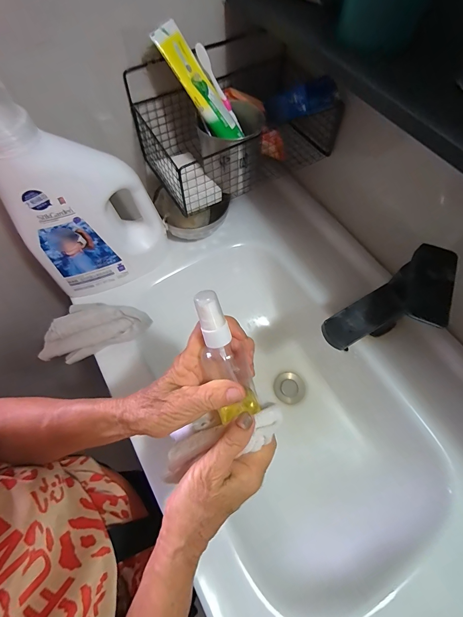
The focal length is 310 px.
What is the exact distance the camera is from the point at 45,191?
1.139 ft

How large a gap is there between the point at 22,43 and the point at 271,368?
65.6 cm

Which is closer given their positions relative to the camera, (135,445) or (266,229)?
(135,445)

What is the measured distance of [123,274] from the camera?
0.50 metres

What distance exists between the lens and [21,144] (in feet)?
1.01

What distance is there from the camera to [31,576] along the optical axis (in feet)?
0.76

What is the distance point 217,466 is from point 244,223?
1.383 ft

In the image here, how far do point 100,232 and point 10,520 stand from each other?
1.063 ft

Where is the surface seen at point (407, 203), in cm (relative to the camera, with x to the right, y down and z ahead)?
(33.5, -20.0, 59.3)

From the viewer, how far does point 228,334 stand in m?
0.25

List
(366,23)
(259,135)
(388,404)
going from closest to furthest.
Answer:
(366,23) < (259,135) < (388,404)

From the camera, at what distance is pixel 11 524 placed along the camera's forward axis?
0.23 meters

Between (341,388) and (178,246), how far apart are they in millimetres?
388

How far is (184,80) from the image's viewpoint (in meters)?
0.39

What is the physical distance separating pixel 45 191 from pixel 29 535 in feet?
1.08

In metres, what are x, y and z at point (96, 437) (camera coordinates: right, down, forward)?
(-0.125, 0.119, 0.287)

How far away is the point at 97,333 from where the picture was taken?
450 millimetres

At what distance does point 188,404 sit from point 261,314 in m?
0.37

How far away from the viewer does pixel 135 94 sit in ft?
1.41

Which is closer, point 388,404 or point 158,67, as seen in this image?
point 158,67

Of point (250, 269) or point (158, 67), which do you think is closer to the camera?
point (158, 67)

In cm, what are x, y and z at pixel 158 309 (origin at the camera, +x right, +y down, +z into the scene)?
(-13.2, 0.3, 55.9)

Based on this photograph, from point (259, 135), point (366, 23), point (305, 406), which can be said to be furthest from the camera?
point (305, 406)
